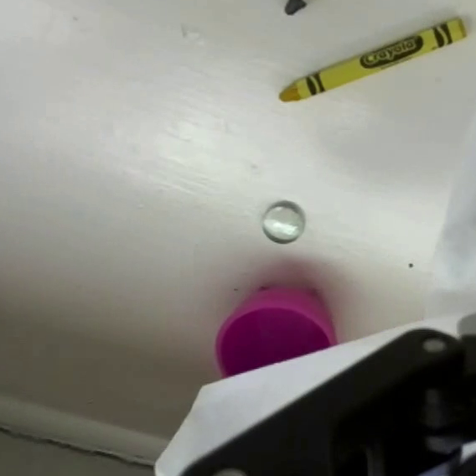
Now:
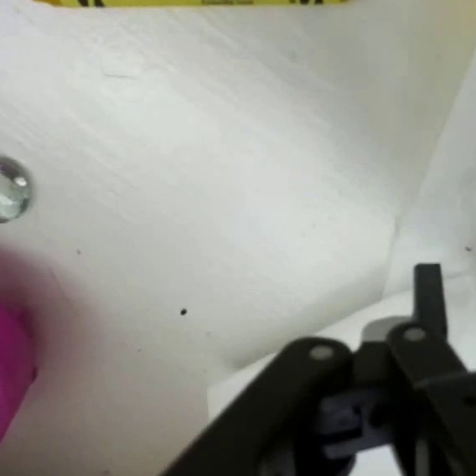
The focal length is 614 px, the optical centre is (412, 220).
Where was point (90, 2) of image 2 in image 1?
[317, 91]
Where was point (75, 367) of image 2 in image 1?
[355, 322]
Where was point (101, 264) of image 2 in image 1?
[355, 249]
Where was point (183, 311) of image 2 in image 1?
[412, 265]
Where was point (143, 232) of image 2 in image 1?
[376, 221]
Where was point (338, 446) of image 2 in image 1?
on the gripper
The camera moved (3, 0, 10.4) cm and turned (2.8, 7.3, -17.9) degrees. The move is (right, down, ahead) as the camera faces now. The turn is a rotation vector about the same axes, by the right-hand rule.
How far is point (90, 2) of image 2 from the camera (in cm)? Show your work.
In image 1: (317, 91)
Lens distortion: small
With the camera's turn undone = (317, 91) rotated by (-2.8, -7.3, 17.9) degrees = (278, 84)
Disparity in x = 278 - 90 = 188 px
Pixels from centre = 278 - 412 = -134 px
Depth = (focal length · move right - pixels from centre · move ahead) / disparity = (614 · 3 - (-134) · 10.4) / 188 = (1842 - (-1393.6)) / 188 = 3235.6 / 188 = 17.2 cm
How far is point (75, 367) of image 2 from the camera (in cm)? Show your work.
In image 1: (355, 322)
Lens distortion: small
With the camera's turn undone = (355, 322) rotated by (-2.8, -7.3, 17.9) degrees = (241, 320)
Disparity in x = 241 - 75 = 166 px
Pixels from centre = 241 - 412 = -171 px
Depth = (focal length · move right - pixels from centre · move ahead) / disparity = (614 · 3 - (-171) · 10.4) / 166 = (1842 - (-1778.4)) / 166 = 3620.4 / 166 = 21.8 cm
